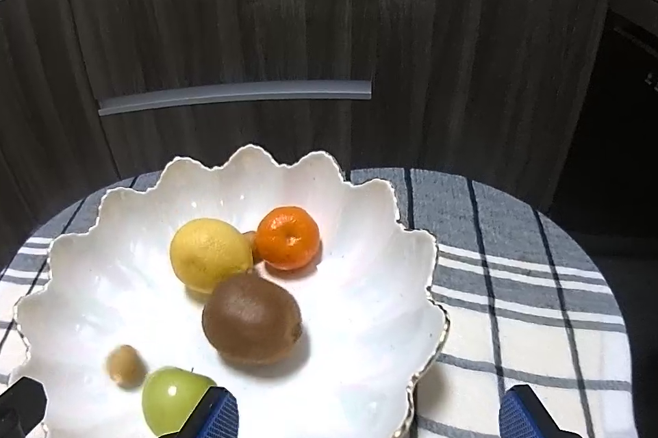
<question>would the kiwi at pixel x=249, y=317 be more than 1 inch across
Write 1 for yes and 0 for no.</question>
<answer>1</answer>
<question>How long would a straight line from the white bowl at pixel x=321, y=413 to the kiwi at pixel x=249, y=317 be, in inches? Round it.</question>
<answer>about 3 inches</answer>
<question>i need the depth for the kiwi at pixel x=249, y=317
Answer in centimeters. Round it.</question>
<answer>about 24 centimeters</answer>
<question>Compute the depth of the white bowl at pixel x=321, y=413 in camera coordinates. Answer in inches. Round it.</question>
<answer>about 10 inches</answer>
